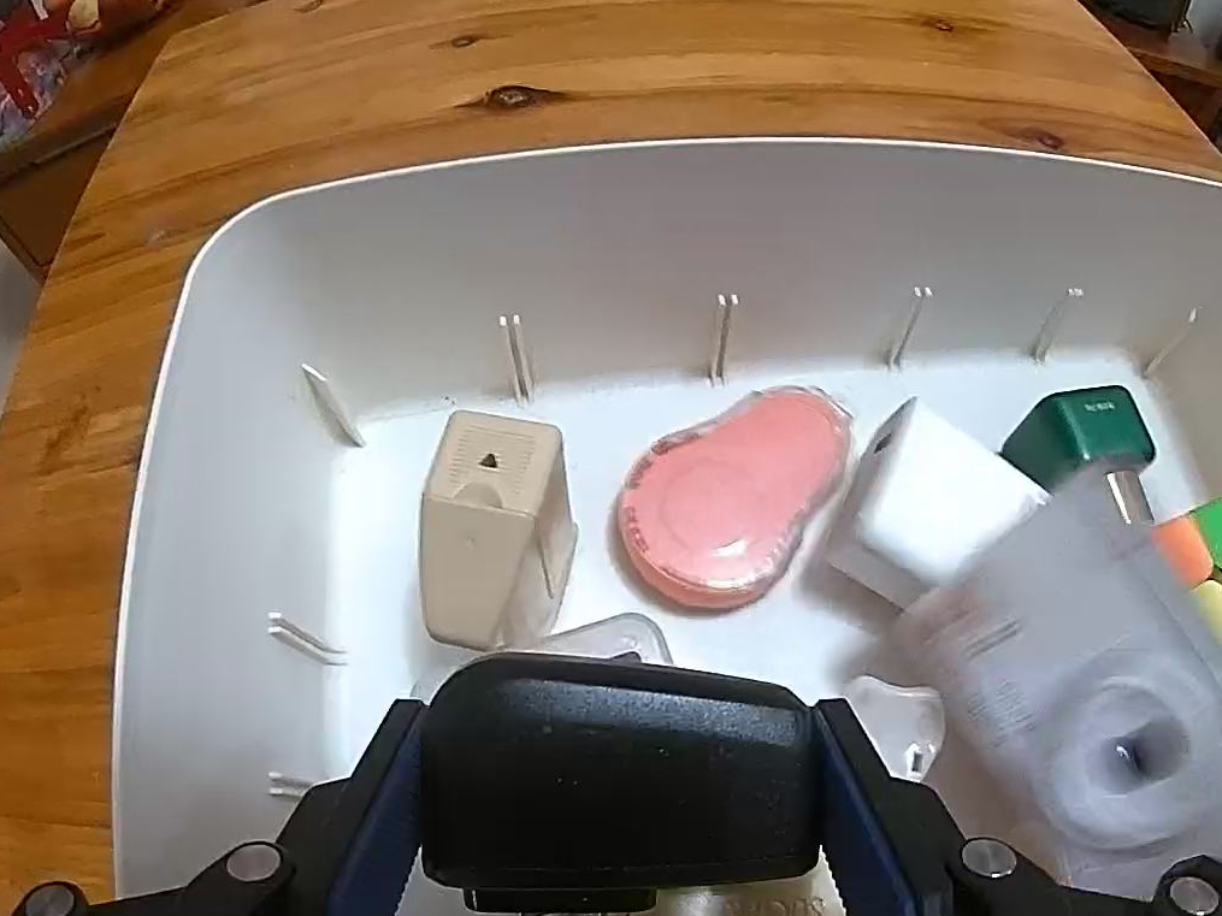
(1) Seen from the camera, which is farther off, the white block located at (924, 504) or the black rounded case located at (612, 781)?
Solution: The white block is farther.
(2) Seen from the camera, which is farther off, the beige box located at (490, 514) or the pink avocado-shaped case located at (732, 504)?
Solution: The pink avocado-shaped case is farther.
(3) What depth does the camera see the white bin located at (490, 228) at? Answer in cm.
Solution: Its depth is about 16.3 cm.
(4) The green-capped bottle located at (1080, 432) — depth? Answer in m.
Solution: That's 0.173 m.
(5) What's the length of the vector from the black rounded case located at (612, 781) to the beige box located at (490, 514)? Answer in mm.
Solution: I'd say 62 mm.
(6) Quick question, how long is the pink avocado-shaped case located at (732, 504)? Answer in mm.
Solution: 71 mm.
